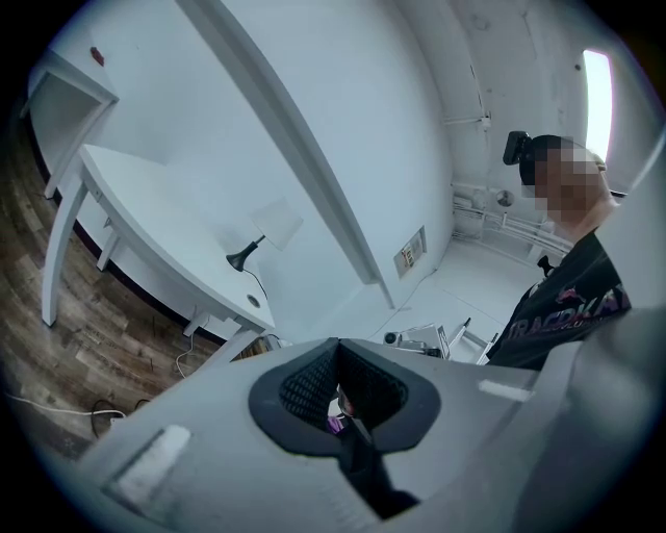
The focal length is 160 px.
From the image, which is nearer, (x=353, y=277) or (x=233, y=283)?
(x=233, y=283)

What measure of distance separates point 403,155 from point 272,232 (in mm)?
1228

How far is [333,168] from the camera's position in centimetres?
85.4

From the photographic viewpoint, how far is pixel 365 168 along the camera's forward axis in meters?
0.968

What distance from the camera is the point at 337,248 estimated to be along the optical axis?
4.147 ft

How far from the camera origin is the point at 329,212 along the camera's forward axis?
1103 mm

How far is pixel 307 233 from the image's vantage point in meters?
1.080

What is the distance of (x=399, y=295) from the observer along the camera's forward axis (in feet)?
6.032

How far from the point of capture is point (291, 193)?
0.919 meters

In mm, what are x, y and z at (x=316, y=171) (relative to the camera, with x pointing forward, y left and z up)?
(934, 122, 597)

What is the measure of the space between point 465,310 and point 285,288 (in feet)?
6.854

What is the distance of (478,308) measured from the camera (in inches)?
60.31

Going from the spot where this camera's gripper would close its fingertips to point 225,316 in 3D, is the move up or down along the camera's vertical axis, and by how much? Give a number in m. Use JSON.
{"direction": "down", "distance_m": 0.125}

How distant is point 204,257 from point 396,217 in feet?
4.472

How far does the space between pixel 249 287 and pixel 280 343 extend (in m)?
0.806

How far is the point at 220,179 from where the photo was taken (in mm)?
680

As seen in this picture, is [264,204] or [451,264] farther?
[451,264]

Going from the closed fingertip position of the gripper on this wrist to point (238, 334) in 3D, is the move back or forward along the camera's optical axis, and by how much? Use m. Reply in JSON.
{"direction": "forward", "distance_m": 0.396}

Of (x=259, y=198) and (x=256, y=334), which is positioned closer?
(x=256, y=334)

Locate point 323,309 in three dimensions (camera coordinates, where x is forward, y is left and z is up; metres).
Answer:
(1.447, 0.118, -0.438)

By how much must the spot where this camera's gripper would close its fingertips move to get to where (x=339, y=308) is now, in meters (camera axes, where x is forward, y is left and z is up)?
(1.447, -0.034, -0.407)

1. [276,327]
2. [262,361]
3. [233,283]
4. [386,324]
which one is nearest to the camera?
[262,361]

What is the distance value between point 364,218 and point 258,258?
31.04 inches

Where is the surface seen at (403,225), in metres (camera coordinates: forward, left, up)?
(1.394, -0.635, 0.357)

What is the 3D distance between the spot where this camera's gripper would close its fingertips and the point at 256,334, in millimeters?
549

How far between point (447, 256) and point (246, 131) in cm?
280.3

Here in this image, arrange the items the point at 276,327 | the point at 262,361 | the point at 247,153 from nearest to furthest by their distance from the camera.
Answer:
1. the point at 262,361
2. the point at 247,153
3. the point at 276,327
